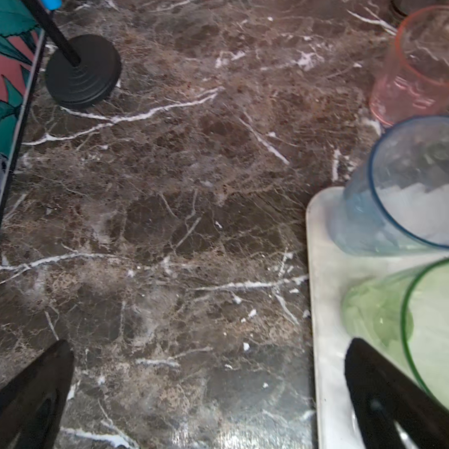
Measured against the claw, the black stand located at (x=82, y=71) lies left.
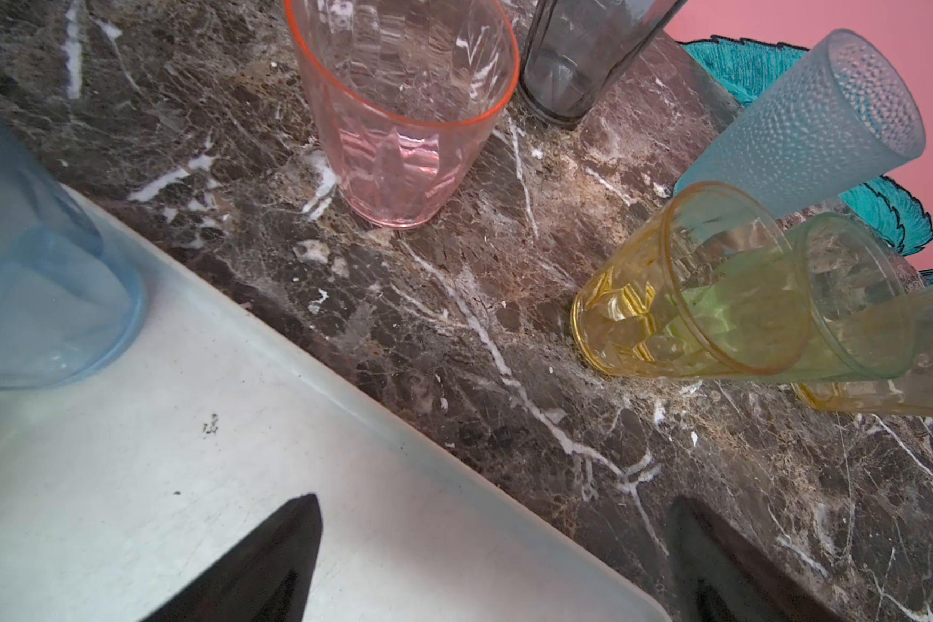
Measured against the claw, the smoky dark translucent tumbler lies right.
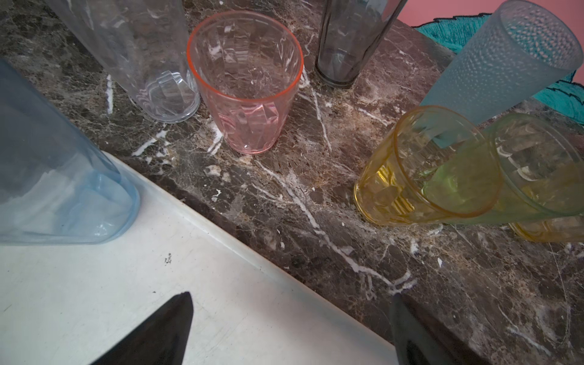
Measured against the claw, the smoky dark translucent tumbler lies right.
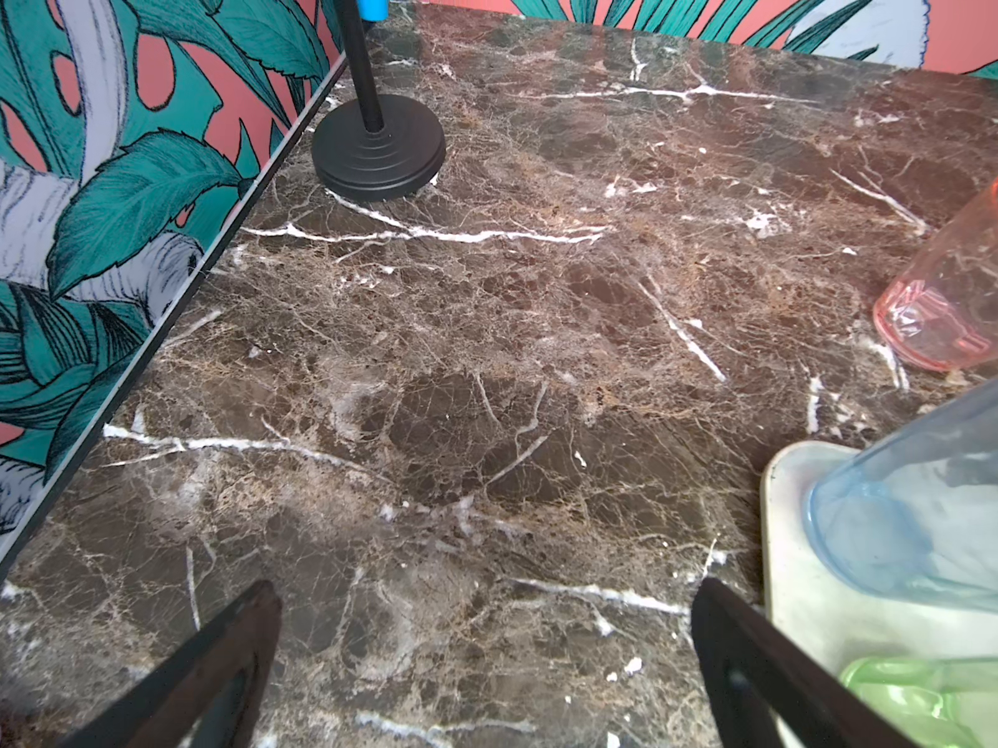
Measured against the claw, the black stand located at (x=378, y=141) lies left.
